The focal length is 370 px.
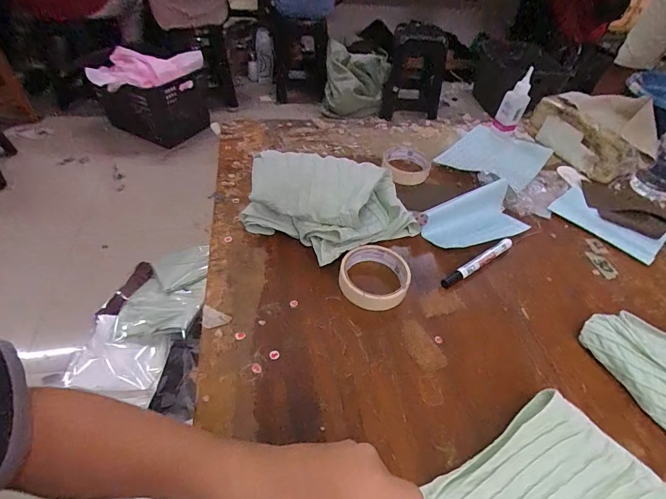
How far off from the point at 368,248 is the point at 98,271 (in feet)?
5.925

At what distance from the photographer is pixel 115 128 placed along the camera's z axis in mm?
1867

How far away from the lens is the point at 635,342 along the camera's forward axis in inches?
16.42

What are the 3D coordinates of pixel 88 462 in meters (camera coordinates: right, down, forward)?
(-0.182, 0.159, 0.277)

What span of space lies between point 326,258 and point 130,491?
298mm

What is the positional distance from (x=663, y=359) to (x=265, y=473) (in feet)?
1.404

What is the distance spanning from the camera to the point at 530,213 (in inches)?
23.60

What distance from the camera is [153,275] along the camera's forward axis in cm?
131.9

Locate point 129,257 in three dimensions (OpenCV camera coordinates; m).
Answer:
(-1.016, 0.041, 1.844)

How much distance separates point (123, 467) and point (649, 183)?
0.858 metres

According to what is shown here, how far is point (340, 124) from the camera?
761 millimetres

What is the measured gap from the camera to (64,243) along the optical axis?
1733mm

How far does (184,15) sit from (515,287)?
2264 millimetres

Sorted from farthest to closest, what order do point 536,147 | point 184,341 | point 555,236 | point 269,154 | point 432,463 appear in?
point 184,341, point 536,147, point 555,236, point 269,154, point 432,463

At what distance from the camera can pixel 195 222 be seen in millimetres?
1772

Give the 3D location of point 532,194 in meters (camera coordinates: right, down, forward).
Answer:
(0.338, -0.093, 0.630)

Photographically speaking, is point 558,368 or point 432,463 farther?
point 558,368

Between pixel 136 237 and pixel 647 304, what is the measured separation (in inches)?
75.95

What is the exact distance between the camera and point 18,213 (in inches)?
64.51

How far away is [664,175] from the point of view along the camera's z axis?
63.6 centimetres

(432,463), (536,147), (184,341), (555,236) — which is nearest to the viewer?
(432,463)

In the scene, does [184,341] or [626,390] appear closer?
[626,390]

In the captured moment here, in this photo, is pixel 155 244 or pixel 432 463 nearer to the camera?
pixel 432 463
